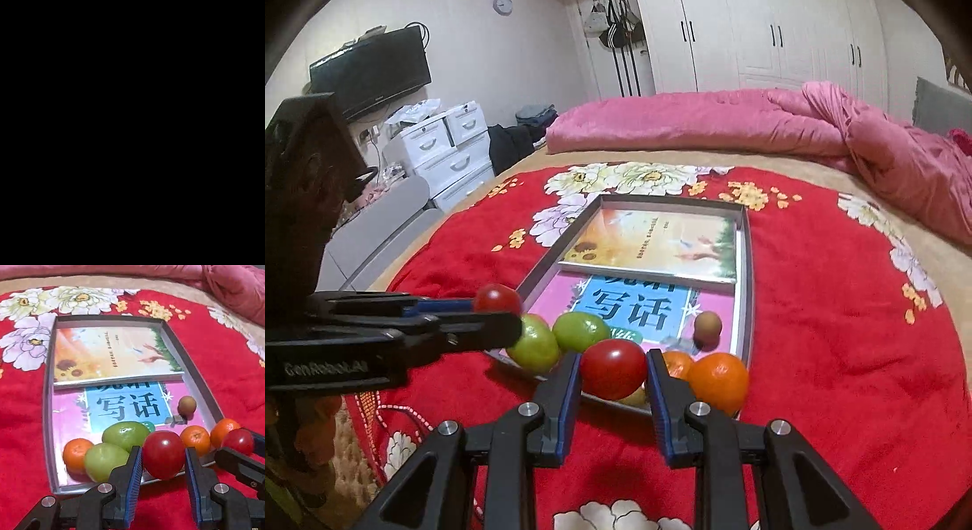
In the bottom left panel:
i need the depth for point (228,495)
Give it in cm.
Around 6.6 cm.

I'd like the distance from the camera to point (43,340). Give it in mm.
Around 309 mm.

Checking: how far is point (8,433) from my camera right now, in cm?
Around 20.6 cm.

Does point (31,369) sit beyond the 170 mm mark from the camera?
Yes.

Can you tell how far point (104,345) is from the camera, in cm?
Around 31.8 cm.

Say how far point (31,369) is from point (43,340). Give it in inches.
Around 2.9 in.

